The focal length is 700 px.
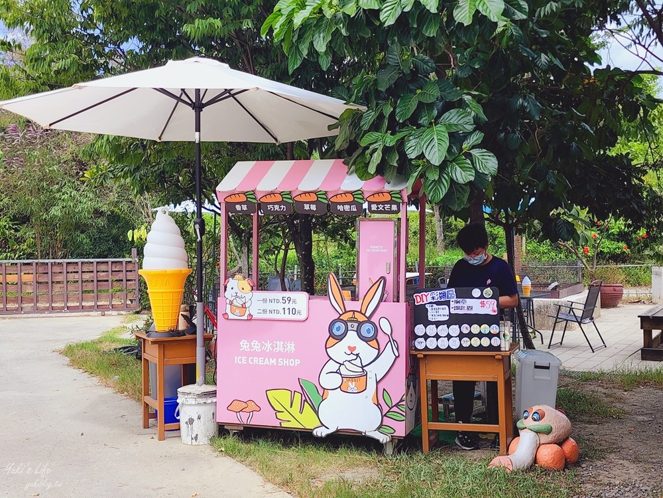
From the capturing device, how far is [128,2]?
6.92 metres

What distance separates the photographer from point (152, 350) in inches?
221

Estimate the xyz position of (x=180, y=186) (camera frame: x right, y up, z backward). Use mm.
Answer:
(-1915, 787, -8828)

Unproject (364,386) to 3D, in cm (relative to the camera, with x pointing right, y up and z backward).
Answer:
(23, -96, -487)

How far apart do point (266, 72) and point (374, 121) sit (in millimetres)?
2680

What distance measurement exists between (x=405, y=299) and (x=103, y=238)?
53.8 ft

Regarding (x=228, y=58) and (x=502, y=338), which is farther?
(x=228, y=58)

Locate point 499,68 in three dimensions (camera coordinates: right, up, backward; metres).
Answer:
(1.22, 1.31, -5.05)

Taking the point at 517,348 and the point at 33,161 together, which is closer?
the point at 517,348

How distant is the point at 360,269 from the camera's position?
4.93 m

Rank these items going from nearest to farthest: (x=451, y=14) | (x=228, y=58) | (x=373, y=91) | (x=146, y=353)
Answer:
(x=451, y=14) < (x=373, y=91) < (x=146, y=353) < (x=228, y=58)

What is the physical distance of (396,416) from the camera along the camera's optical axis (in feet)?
15.8

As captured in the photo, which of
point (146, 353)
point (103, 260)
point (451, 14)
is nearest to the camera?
point (451, 14)

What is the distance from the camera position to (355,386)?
16.0 feet

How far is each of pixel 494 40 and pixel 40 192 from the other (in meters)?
15.4

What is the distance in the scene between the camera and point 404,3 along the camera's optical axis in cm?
390

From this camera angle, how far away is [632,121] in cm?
618

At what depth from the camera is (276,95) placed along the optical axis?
18.3 feet

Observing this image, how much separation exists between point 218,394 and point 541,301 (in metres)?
8.95

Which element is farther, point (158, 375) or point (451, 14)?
point (158, 375)

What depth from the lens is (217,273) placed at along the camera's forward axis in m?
11.1

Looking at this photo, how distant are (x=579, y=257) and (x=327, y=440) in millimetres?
14412

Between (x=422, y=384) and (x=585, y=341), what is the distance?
732 centimetres
